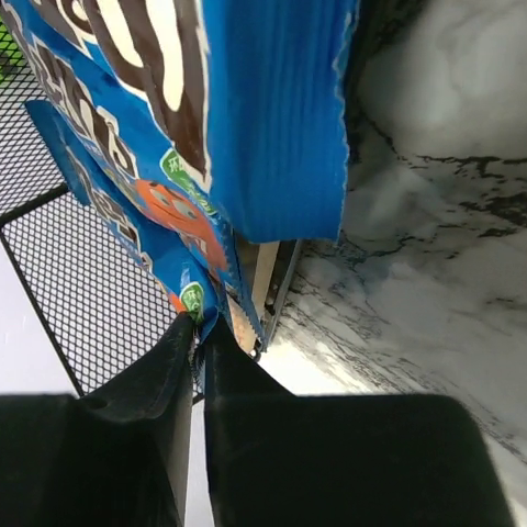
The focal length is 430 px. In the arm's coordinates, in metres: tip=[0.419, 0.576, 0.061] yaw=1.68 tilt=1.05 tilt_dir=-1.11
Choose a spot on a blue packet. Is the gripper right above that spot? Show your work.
Blue packet: at (236, 81)
Spot straight below the gripper: (257, 289)
Offset right in the picture ≈ 0.008 m (measured parallel to the ground, though from here the point appears left of the landing spot)
Offset up in the picture ≈ 0.111 m
Picture right, in the arm's axes = (cos(yaw), sin(yaw)) = (cos(1.68), sin(1.68)) = (-0.109, 0.994)
Picture up, in the arm's axes = (-sin(yaw), cos(yaw)) = (-0.994, -0.109)
Move = offset right × picture right + offset up × picture up = 0.008 × (-0.109, 0.994) + 0.111 × (-0.994, -0.109) = (-0.111, -0.004) m
Goal = tip + move = (0.419, 0.576) + (-0.111, -0.004) = (0.308, 0.572) m
Length of the move = √((-0.111)² + (-0.004)²) = 0.111 m
Lined up (within 0.02 m)? 0.111 ≥ 0.02, so no
